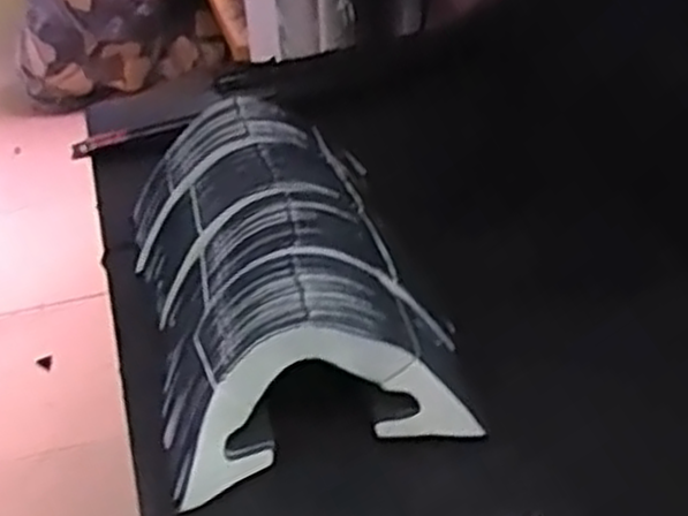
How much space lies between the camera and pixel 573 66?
1.410 meters

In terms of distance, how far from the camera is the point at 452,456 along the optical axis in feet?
2.305

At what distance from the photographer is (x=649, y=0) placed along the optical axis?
1.353 metres

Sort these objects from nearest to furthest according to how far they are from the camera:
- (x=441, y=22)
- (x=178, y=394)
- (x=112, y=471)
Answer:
(x=178, y=394) → (x=441, y=22) → (x=112, y=471)

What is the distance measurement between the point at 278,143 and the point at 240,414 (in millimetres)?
328

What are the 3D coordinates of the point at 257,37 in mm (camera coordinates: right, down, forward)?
(-227, -567, 2322)

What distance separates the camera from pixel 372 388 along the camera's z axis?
69.9 cm

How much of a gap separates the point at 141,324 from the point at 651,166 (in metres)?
0.512

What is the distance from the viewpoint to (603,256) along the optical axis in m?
0.868

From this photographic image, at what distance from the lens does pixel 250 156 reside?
0.889m

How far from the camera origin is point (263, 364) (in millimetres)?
670

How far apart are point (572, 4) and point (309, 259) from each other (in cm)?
80.8

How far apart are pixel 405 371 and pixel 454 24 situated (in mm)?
803

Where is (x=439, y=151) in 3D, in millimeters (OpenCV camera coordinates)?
(149, -166, 1426)

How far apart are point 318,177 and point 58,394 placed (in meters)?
1.277

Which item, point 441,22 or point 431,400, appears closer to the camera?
point 431,400

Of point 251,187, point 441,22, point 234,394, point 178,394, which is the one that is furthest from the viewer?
point 441,22

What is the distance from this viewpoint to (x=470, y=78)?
139.4cm

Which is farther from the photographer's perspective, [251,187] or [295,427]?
[251,187]

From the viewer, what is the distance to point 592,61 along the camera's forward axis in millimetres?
1404

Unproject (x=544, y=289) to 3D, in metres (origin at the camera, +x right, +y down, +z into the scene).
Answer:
(0.199, 0.033, 0.894)

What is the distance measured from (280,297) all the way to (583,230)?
34.3cm

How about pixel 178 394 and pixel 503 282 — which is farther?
pixel 503 282
